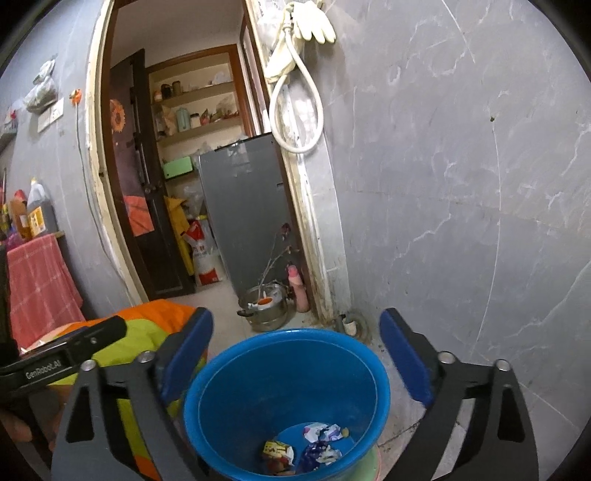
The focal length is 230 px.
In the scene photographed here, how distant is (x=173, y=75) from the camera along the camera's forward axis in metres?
1.481

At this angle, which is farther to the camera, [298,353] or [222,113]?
[222,113]

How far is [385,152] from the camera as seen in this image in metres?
0.475

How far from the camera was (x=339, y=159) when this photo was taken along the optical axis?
0.689 m

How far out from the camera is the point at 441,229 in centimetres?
38.1

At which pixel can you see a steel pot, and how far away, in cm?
(270, 311), 95.9 cm

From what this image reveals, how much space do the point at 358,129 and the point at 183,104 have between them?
1897 mm

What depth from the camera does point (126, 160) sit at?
3.854ft

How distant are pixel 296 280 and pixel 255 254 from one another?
266 millimetres

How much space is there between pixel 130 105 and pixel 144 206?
787 mm

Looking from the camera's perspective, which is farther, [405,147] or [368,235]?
[368,235]

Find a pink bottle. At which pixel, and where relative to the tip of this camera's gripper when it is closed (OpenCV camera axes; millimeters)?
(297,289), offset (20, 163, 917)

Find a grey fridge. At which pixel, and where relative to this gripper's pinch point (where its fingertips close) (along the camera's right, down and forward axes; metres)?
[244,211], offset (-0.244, -0.209, 0.971)

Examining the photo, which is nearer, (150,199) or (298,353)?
(298,353)

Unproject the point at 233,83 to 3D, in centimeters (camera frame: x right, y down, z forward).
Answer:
(-54.2, -147.6, 162.2)

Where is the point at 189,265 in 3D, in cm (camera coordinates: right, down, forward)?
(-79.1, 14.6, 159.7)

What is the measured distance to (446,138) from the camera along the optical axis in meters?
0.298

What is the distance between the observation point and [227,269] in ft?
3.760

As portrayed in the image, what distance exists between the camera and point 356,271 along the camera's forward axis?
2.681 feet

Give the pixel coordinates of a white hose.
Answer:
[320, 114]

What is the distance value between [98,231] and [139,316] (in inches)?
22.04
